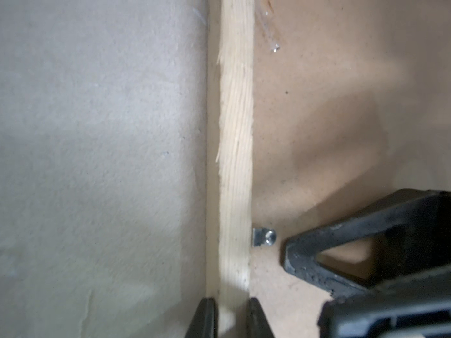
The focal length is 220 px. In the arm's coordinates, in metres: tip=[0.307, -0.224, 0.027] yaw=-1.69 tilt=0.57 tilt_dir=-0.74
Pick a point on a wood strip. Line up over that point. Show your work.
Wood strip: pixel (231, 14)
Where the gripper would land: (218, 297)
Gap right in the image ≈ -0.002 m
Gap up in the image ≈ 0.111 m
Image right, in the arm's axes = (cos(yaw), sin(yaw)) = (cos(-1.69), sin(-1.69)) = (-0.119, -0.993)
Image up, in the arm's axes = (-sin(yaw), cos(yaw)) = (0.993, -0.119)
Move = gap right · image right + gap up · image up = -0.002 · (-0.119, -0.993) + 0.111 · (0.993, -0.119) = (0.110, -0.011) m
New position = tip + move = (0.307, -0.224) + (0.110, -0.011) = (0.417, -0.235) m
Distance to move = √(0.110² + (-0.011)²) = 0.111 m
Already lined up (within 0.02 m)? 0.111 ≥ 0.02, so no
